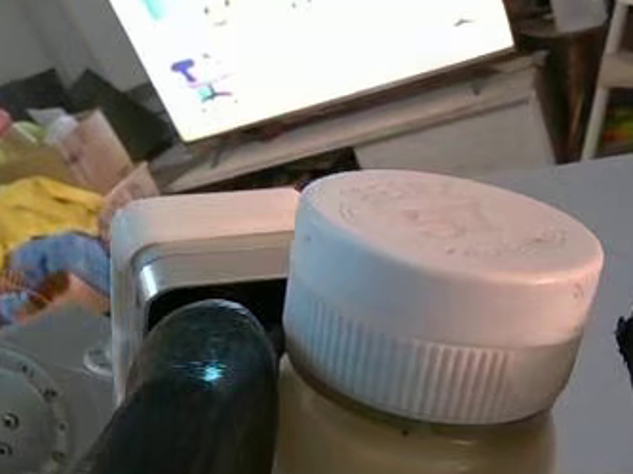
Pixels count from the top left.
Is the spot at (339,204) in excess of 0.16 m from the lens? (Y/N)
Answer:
N
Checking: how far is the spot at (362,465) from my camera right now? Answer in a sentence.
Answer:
In camera coordinates, the spot at (362,465) has a depth of 0.084 m.
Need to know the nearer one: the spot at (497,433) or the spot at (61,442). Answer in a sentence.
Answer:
In the comparison between the spot at (497,433) and the spot at (61,442), the closer to the camera is the spot at (497,433).
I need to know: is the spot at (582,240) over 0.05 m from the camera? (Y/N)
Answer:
Y
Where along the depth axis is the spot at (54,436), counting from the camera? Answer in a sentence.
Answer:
By my estimate, the spot at (54,436) is 0.290 m from the camera.
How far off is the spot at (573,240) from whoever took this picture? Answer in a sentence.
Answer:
The spot at (573,240) is at a depth of 0.093 m.
